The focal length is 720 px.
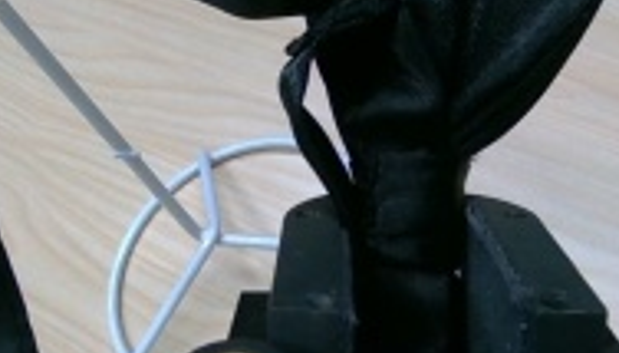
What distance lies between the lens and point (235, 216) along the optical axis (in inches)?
13.55

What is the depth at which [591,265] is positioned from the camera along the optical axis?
0.892 ft

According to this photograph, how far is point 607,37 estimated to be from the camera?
32.9 centimetres

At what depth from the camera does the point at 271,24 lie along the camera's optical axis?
16.15 inches

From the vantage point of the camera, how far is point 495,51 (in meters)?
0.089

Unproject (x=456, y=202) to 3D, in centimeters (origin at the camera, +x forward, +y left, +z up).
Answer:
(9.2, -1.9, -0.3)

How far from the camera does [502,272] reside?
78mm

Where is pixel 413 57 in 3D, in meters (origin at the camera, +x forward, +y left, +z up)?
(0.090, -0.013, 0.015)

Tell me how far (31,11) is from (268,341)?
48.1cm

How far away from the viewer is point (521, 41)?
0.289ft

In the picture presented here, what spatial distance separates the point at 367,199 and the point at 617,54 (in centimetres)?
27.2

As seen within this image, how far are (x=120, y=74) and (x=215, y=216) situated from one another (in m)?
0.141

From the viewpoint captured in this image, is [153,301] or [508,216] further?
[153,301]

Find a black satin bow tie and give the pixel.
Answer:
(436, 28)

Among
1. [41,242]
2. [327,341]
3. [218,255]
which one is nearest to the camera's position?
[327,341]

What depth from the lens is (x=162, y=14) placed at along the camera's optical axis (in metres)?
0.449

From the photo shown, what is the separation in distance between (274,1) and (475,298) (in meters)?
0.045

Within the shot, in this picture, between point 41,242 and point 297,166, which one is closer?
point 297,166
